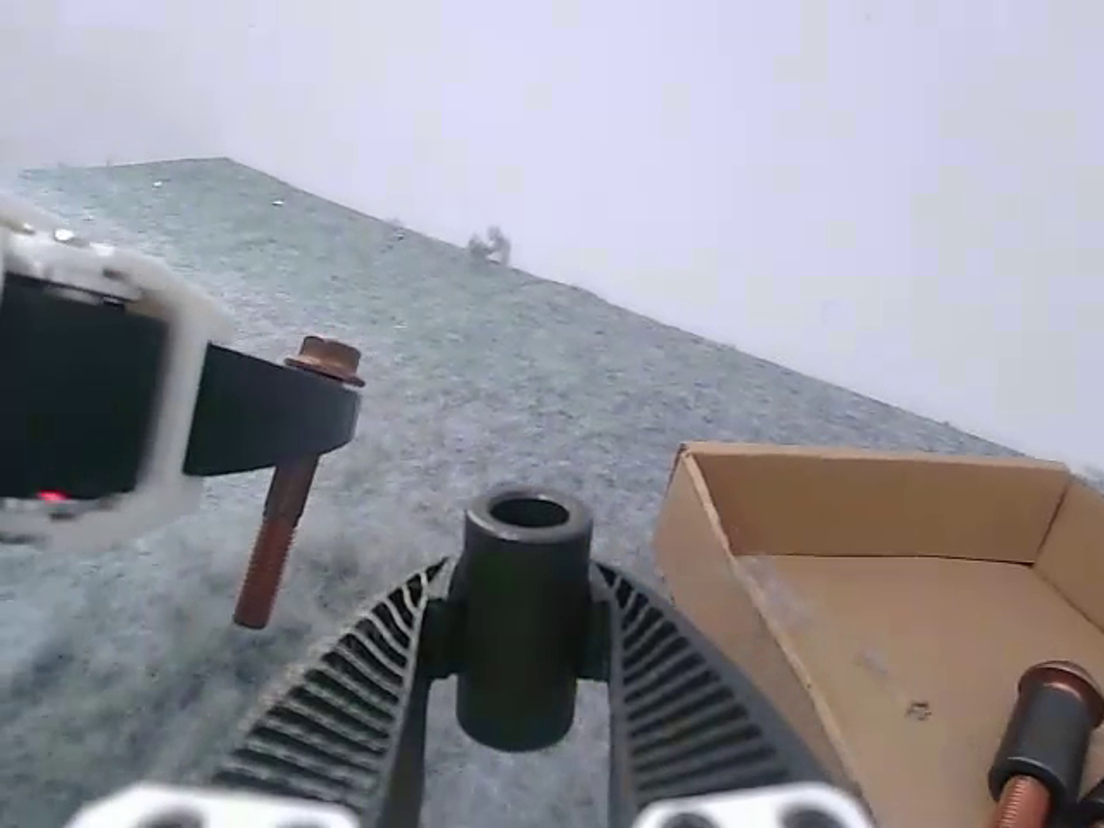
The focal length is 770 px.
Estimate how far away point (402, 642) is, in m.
0.10
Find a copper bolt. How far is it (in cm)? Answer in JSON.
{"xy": [273, 526], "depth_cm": 17.6}
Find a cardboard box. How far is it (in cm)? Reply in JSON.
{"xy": [863, 504], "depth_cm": 25.3}
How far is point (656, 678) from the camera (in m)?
0.09
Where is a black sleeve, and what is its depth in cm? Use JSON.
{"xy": [518, 652], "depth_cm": 11.2}
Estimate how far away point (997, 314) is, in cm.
36.1
